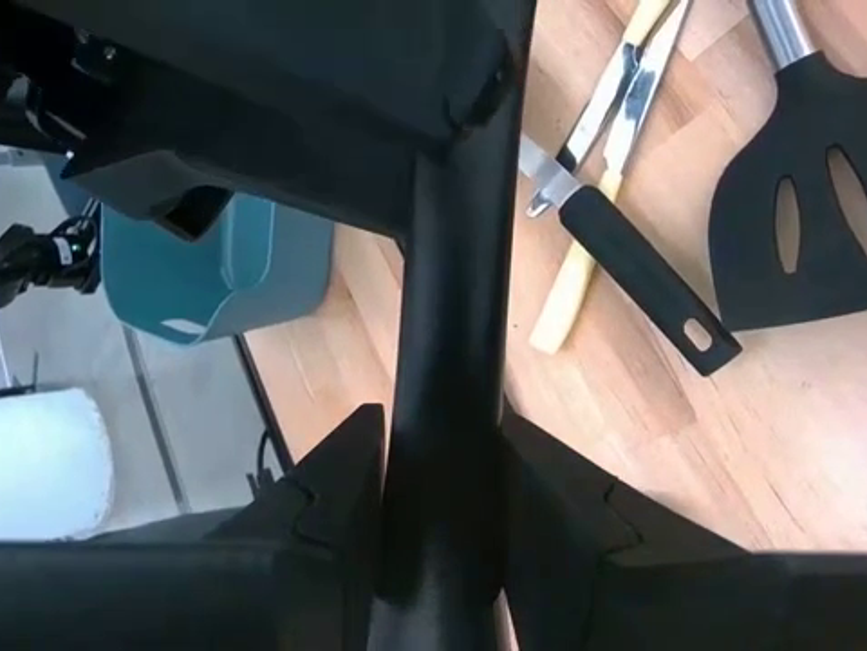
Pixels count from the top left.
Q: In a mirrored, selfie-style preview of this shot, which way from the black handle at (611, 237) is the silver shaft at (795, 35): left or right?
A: left
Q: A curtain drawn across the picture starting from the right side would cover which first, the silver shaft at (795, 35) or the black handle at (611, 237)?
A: the silver shaft
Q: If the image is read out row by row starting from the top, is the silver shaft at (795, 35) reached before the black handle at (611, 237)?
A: yes
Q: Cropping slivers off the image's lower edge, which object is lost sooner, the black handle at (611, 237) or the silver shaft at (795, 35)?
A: the black handle
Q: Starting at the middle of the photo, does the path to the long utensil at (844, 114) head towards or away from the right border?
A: towards
